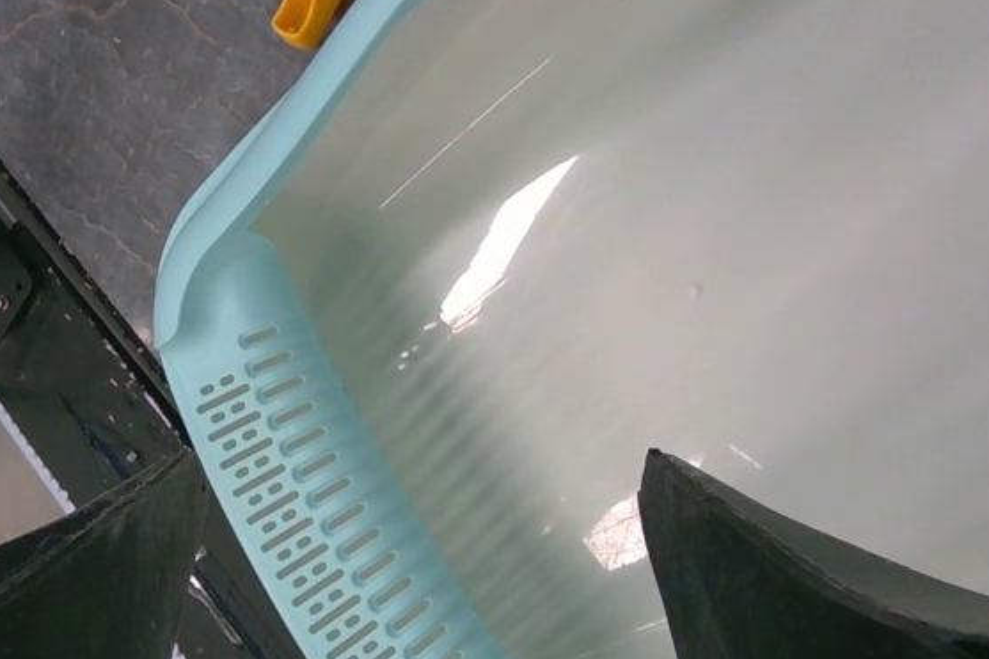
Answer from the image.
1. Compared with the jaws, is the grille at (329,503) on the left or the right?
left
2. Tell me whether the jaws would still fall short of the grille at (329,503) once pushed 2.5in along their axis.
yep
